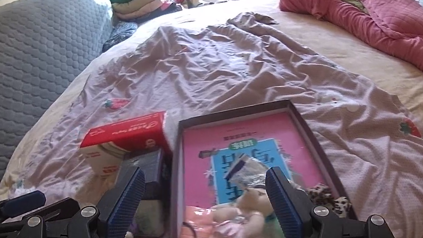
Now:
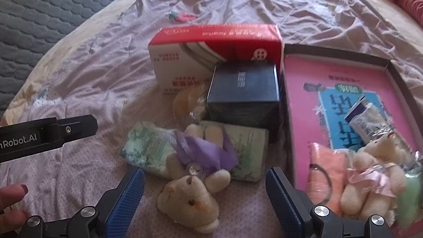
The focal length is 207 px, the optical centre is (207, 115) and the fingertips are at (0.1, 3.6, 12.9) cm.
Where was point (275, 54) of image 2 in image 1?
[161, 140]
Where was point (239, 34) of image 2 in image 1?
[135, 129]
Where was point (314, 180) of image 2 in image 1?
[182, 234]
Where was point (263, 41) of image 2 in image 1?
[150, 132]
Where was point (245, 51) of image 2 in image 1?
[139, 142]
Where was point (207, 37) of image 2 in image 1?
[114, 136]
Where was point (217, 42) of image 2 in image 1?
[120, 140]
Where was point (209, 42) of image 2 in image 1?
[115, 141]
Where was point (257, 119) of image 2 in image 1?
[148, 195]
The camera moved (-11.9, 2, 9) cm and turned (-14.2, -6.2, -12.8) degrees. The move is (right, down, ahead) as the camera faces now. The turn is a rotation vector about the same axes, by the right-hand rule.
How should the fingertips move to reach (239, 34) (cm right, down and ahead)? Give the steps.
Same point in image 1: (135, 129)
Lens distortion: too large to triangulate
Estimated depth ≈ 24.7 cm
Right of the camera ≈ 4.1 cm
Down from the camera ≈ -10.2 cm
From the fingertips = (right, down, depth) − fingertips = (4.1, -10.2, 24.7) − (0.1, 3.6, 12.9) = (4.0, -13.8, 11.8) cm
Would closing now pinch that exact spot? no
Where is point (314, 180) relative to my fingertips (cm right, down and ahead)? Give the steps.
Same point in image 1: (182, 234)
Lens distortion: too large to triangulate
Estimated depth ≈ 15.3 cm
Right of the camera ≈ 9.1 cm
Down from the camera ≈ 5.6 cm
From the fingertips = (right, down, depth) − fingertips = (9.1, 5.6, 15.3) − (0.1, 3.6, 12.9) = (9.0, 2.0, 2.4) cm
Would closing now pinch that exact spot? no
